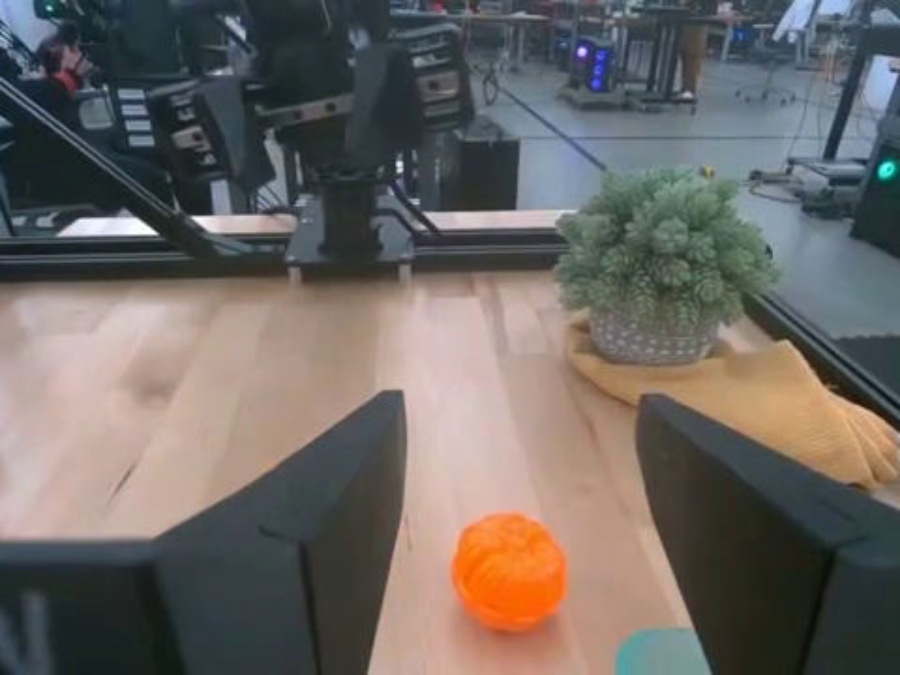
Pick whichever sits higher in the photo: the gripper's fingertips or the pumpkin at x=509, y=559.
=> the gripper's fingertips
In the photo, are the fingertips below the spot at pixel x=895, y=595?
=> no
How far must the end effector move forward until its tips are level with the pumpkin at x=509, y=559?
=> approximately 119 mm
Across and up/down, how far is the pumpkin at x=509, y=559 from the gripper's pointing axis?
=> right 9 mm, down 132 mm
